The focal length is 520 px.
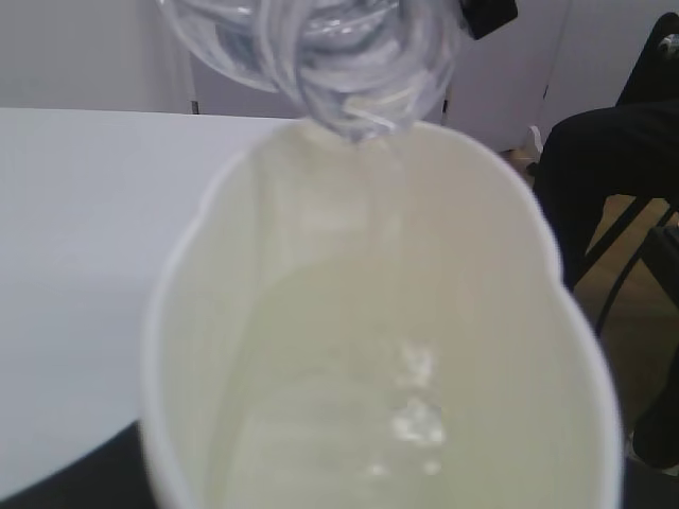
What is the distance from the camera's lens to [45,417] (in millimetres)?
244

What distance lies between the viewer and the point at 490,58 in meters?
1.692

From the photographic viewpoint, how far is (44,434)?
0.776ft

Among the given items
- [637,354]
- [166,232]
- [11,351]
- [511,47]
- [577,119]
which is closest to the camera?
[11,351]

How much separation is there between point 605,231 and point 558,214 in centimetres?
50.2

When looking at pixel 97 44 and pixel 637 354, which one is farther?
pixel 637 354

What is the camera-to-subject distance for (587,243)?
1.169 meters

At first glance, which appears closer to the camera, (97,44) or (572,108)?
(97,44)

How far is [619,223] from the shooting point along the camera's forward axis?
1351mm

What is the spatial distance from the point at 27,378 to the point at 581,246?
1.139m

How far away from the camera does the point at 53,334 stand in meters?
0.284

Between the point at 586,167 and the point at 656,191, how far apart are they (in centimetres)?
13.4

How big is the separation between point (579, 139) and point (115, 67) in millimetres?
935

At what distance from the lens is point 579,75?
182.2 centimetres

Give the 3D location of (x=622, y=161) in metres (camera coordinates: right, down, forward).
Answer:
(0.522, -0.140, 0.972)

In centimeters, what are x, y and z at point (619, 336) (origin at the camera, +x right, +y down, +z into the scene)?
(70.6, 25.1, 133.1)

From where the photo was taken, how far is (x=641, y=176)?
0.976 meters

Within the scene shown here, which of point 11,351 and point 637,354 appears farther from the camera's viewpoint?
point 637,354

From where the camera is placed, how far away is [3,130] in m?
0.479

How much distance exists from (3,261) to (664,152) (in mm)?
1010

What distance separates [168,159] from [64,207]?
0.312 ft

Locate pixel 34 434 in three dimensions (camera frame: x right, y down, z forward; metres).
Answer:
(-0.137, 0.089, 0.237)

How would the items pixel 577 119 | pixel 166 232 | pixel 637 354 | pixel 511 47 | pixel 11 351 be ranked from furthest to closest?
pixel 511 47 → pixel 637 354 → pixel 577 119 → pixel 166 232 → pixel 11 351
